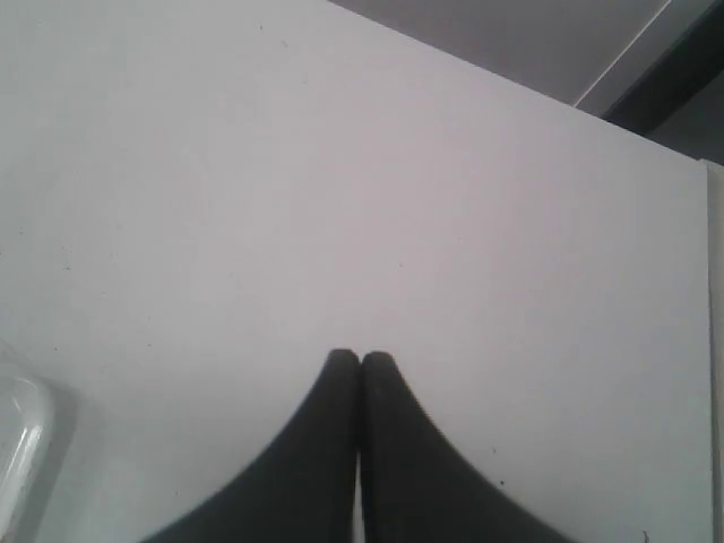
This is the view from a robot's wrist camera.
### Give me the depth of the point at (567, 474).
Approx. 0.370m

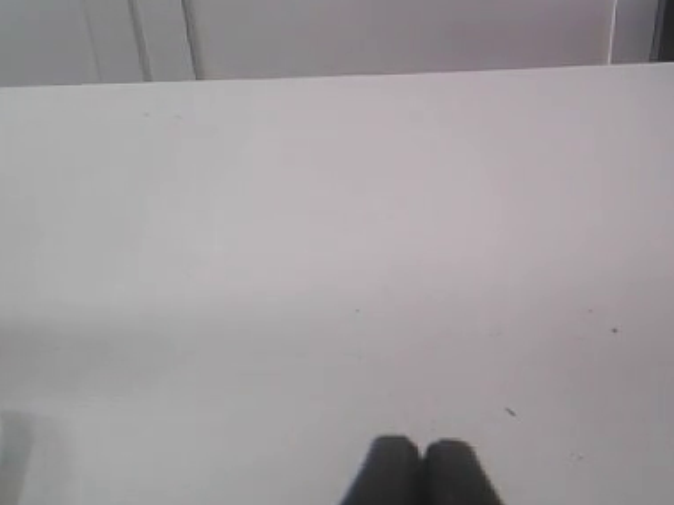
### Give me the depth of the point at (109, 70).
Approx. 0.922m

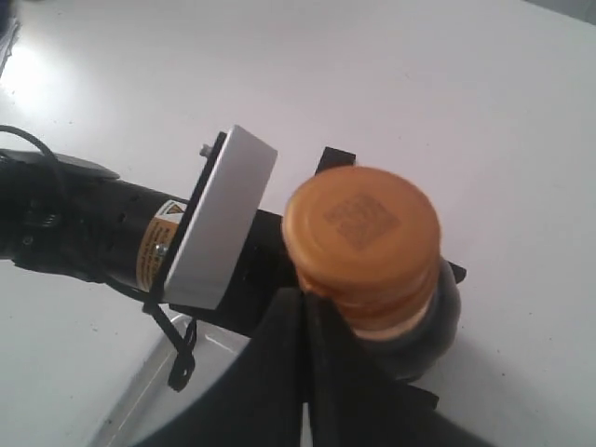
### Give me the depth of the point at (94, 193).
Approx. 0.242m

